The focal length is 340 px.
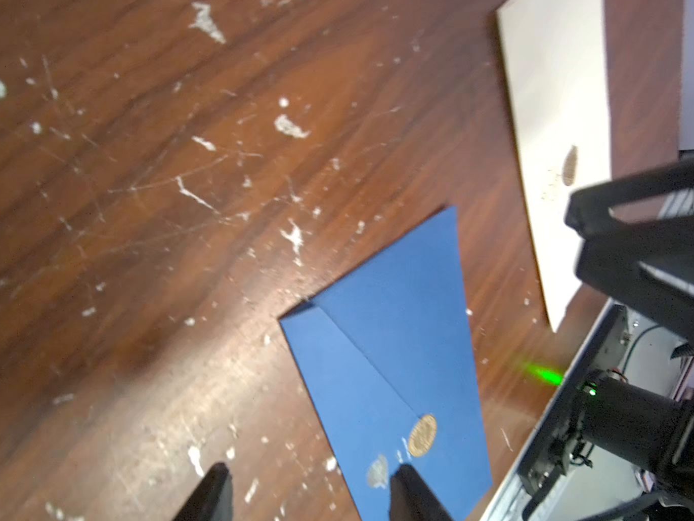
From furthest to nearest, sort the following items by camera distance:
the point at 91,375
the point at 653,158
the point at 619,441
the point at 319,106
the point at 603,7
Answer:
the point at 653,158 → the point at 619,441 → the point at 603,7 → the point at 319,106 → the point at 91,375

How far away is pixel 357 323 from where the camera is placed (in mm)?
160

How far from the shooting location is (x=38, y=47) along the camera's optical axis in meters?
0.076

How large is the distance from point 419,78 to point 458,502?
10.46 inches

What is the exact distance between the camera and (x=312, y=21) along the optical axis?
0.120 meters

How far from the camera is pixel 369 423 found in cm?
17.7

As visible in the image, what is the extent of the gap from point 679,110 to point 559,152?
24.6cm

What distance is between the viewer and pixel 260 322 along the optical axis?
0.127 meters

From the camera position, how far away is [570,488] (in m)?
0.394

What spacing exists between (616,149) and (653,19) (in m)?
0.093

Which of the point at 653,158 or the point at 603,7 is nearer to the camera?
the point at 603,7

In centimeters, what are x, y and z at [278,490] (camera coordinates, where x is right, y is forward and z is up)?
(-3.2, 14.8, -9.8)

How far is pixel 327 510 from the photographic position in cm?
17.0

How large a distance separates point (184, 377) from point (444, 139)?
0.153 metres

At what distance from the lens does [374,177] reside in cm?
15.1

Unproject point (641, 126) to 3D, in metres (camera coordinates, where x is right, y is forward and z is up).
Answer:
(0.255, 0.337, 0.110)

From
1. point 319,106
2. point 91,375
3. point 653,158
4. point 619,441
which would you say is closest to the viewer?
point 91,375

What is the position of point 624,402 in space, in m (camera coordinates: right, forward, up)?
(0.250, 0.337, -0.121)

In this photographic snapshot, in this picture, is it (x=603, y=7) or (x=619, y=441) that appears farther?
(x=619, y=441)

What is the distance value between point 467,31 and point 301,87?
0.097m

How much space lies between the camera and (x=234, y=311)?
4.72 inches

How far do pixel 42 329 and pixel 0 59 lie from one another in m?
0.063

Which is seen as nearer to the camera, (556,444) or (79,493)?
(79,493)
